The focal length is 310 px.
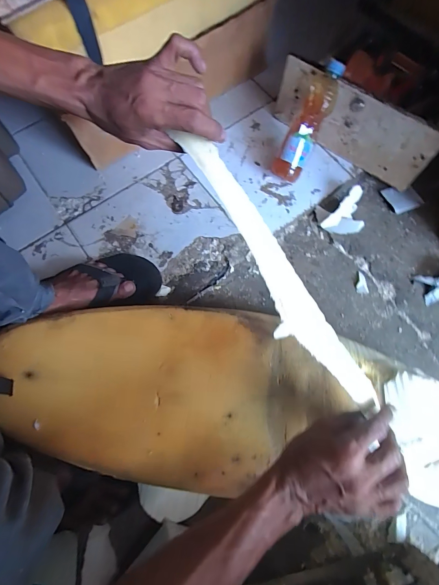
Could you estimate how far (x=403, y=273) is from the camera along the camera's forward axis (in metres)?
0.633

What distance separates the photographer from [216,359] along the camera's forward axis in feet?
1.685

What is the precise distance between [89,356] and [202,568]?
1.101 ft

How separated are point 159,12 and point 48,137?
379 mm

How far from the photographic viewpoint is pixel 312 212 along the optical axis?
69.3cm

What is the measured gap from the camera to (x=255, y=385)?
50.2 cm

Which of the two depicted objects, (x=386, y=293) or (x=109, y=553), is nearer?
(x=109, y=553)

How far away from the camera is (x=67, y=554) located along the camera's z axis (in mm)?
467

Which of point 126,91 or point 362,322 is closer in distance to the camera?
point 126,91

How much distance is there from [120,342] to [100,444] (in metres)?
0.151

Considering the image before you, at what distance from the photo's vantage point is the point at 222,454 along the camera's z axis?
0.471 m

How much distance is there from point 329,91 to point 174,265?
46.0cm

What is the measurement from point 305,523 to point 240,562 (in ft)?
0.955

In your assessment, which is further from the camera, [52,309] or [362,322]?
[362,322]

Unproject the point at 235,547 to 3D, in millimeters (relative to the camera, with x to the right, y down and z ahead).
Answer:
(16, 236, 291)

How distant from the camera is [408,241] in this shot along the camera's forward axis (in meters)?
0.658

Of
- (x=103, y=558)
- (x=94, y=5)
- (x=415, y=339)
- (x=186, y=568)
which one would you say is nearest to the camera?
(x=186, y=568)

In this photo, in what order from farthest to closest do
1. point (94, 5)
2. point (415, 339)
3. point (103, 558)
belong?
point (415, 339) > point (103, 558) > point (94, 5)

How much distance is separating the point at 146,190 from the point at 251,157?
258mm

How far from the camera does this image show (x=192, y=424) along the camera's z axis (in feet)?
1.578

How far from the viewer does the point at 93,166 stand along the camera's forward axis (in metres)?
0.713

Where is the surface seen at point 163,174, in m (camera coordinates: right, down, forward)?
(-0.126, -0.273, 0.711)

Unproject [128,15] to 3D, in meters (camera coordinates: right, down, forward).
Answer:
(-0.147, -0.454, 0.501)
